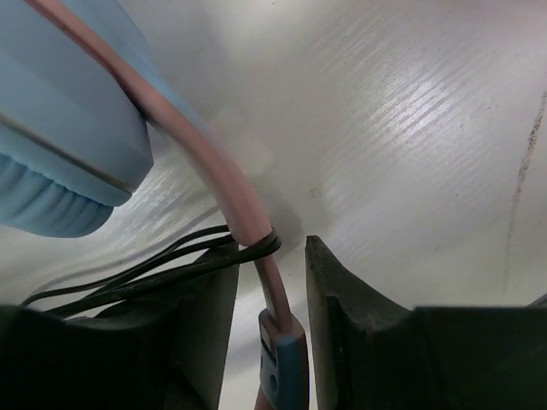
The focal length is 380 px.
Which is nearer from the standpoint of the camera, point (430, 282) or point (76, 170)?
point (76, 170)

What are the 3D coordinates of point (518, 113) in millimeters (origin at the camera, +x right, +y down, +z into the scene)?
(93, -35, 138)

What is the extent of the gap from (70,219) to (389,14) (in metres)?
0.12

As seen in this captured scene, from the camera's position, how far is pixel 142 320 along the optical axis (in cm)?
6.8

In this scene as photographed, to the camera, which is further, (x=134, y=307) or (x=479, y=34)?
(x=479, y=34)

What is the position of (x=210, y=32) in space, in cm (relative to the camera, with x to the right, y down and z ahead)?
(-2.1, -5.7, 12.4)

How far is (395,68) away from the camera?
5.13 inches

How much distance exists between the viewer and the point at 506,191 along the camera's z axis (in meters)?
0.15

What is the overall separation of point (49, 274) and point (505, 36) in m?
0.20

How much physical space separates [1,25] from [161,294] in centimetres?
6.3

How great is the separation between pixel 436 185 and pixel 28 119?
0.14 m

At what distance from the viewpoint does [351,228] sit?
0.515ft

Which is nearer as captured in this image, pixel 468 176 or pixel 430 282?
pixel 468 176

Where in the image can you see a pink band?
(221, 183)

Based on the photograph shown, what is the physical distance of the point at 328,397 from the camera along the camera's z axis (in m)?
0.10

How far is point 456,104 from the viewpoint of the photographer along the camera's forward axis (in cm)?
13.6

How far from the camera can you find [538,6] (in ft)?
0.40

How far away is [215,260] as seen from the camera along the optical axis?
0.375 ft
